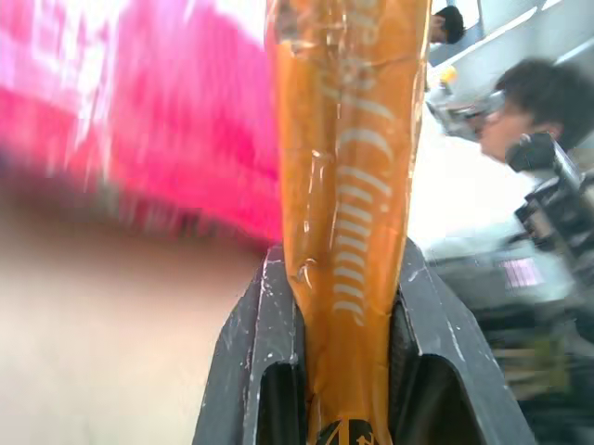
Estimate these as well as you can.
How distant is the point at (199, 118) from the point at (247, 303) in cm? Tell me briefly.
roughly 13 cm

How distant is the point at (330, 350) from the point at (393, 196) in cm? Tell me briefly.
roughly 3 cm

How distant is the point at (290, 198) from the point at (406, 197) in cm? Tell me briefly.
roughly 2 cm

